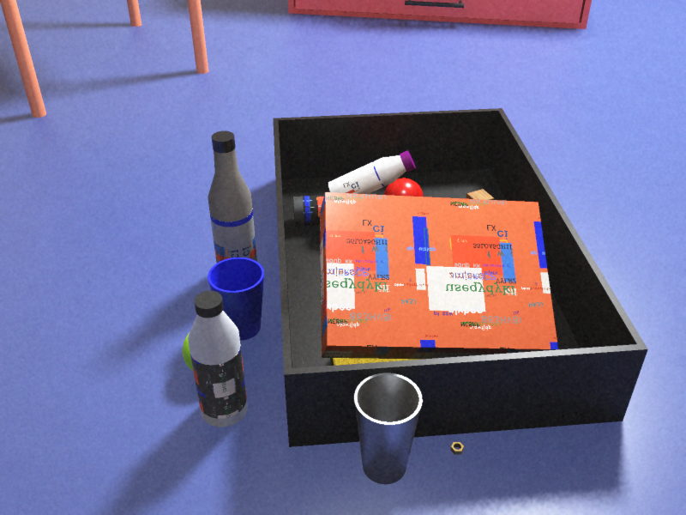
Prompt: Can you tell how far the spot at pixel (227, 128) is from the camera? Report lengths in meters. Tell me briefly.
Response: Roughly 1.475 m.

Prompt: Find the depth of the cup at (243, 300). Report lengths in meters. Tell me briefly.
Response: That's 0.934 m.

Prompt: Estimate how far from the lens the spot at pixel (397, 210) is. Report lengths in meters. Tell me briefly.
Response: Its depth is about 0.873 m.

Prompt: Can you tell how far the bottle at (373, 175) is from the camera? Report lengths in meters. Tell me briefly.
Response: Estimated at 1.117 m.

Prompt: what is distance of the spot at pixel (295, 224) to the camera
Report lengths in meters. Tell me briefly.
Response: Its depth is about 1.174 m.

